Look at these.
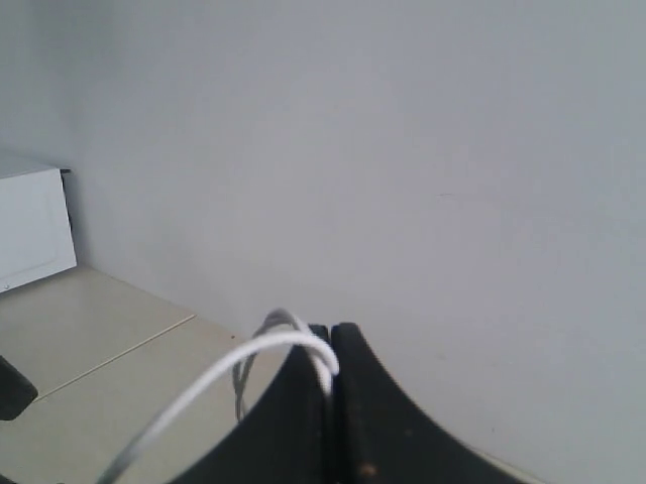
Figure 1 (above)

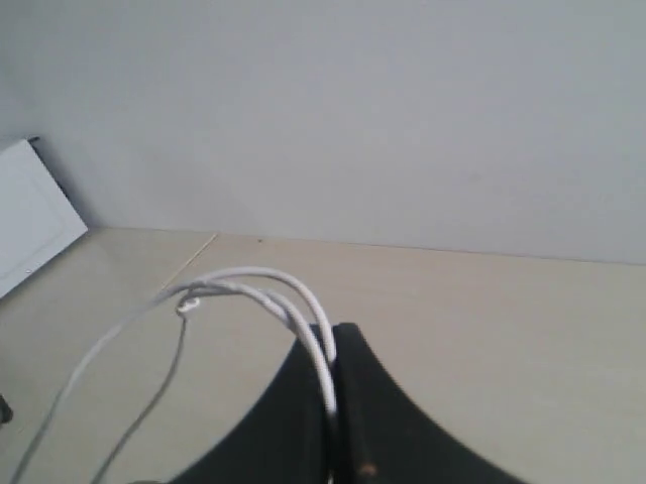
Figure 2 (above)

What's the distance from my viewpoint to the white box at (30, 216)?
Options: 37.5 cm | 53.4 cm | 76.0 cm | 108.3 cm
108.3 cm
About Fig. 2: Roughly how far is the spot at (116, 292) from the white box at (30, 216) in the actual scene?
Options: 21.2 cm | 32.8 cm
32.8 cm
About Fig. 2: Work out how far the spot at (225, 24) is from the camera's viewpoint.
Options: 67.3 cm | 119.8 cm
67.3 cm
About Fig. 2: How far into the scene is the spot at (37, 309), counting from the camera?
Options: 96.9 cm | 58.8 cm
96.9 cm
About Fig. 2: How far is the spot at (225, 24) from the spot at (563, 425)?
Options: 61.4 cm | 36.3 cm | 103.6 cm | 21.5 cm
61.4 cm
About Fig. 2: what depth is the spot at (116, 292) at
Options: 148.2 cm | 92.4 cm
92.4 cm
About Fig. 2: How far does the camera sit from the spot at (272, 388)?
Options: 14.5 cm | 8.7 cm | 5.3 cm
8.7 cm
